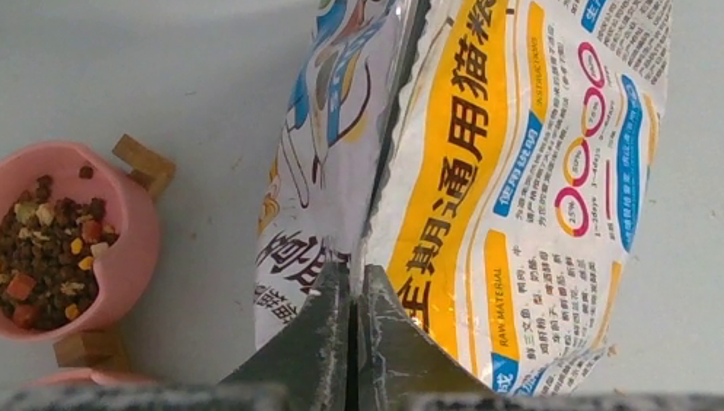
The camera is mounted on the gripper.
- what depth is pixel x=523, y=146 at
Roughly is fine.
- Around 0.20 meters.
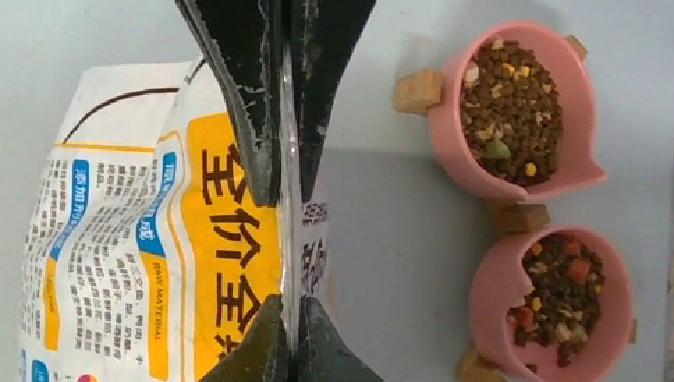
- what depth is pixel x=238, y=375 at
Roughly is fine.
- Around 0.09 meters.
